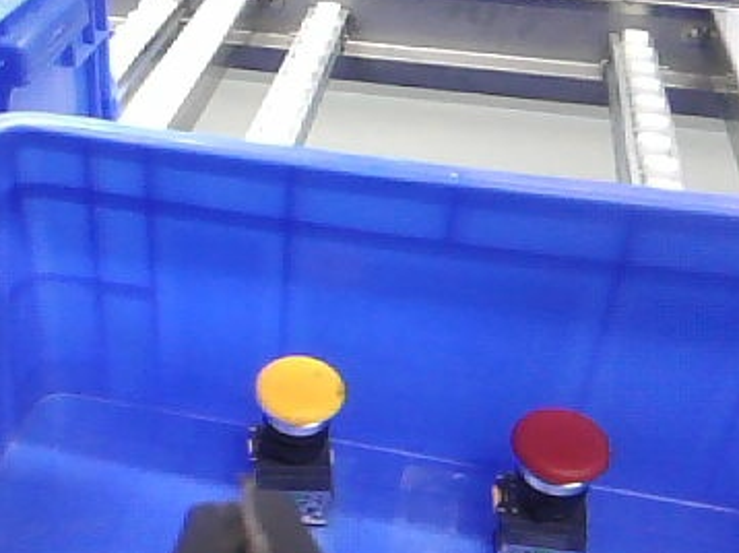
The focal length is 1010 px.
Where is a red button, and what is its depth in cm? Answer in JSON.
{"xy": [562, 444], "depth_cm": 39.2}
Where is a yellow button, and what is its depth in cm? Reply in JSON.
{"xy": [300, 391], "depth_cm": 41.4}
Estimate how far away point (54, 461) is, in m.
0.481
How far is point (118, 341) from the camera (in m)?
0.486
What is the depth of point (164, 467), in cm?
47.7
